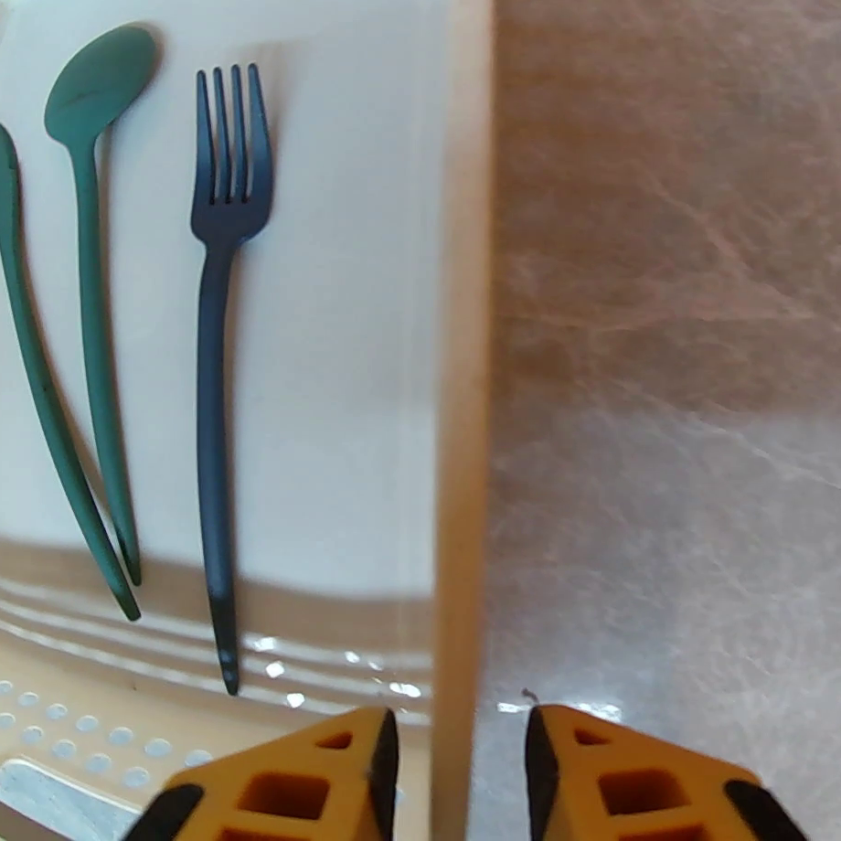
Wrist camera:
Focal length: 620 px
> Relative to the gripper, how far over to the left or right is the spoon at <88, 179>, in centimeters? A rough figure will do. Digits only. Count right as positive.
-11
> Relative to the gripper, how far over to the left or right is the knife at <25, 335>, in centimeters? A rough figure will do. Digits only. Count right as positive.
-14
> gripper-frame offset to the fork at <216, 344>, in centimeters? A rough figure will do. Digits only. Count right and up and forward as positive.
[-6, 3, 8]
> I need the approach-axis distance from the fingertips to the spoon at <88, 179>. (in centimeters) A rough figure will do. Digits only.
10
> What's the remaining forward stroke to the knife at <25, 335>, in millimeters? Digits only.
93
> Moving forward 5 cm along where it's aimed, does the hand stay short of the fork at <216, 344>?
Yes.
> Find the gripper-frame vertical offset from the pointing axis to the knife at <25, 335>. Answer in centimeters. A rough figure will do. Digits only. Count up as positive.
3
